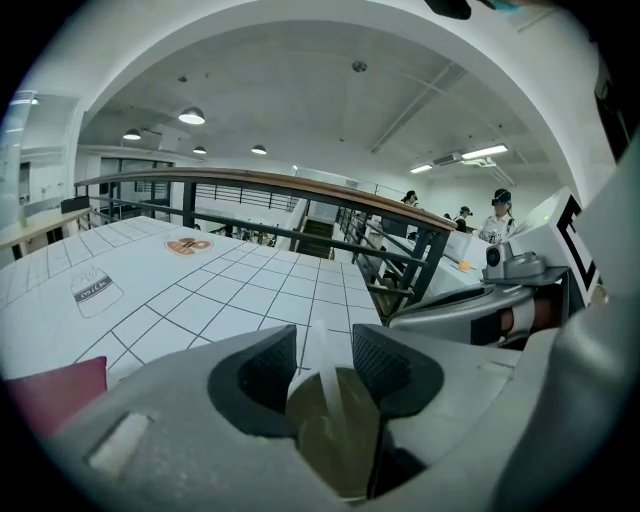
Query: Need the farther of point (351, 319) and point (387, 154) from the camera.
Result: point (387, 154)
Query: In the actual world, point (201, 308) is how far from the tabletop seen at (201, 301)? Give it in meters.
Result: 0.016
Query: Where along the depth axis is point (291, 135), counting from the camera? Give it in meters.
Result: 4.004
